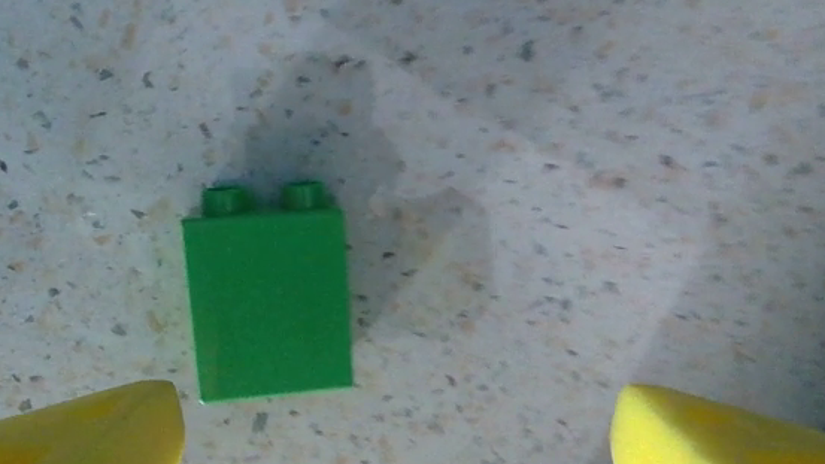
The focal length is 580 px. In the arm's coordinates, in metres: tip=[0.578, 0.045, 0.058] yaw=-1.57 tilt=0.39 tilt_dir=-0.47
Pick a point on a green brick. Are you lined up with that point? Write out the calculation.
Green brick: at (269, 297)
Spot straight below the gripper: (362, 323)
Offset right in the picture ≈ -0.020 m
Offset up in the picture ≈ 0.012 m
Picture right, in the arm's axes = (cos(yaw), sin(yaw)) = (cos(-1.57), sin(-1.57)) = (0.001, -1.000)
Picture up, in the arm's axes = (-sin(yaw), cos(yaw)) = (1.000, 0.001)
Move = offset right × picture right + offset up × picture up = -0.020 × (0.001, -1.000) + 0.012 × (1.000, 0.001) = (0.012, 0.020) m
New position = tip + move = (0.578, 0.045) + (0.012, 0.020) = (0.590, 0.065) m
Length of the move = √(0.012² + 0.020²) = 0.023 m
Lined up (within 0.02 m)? 0.023 ≥ 0.02, so no
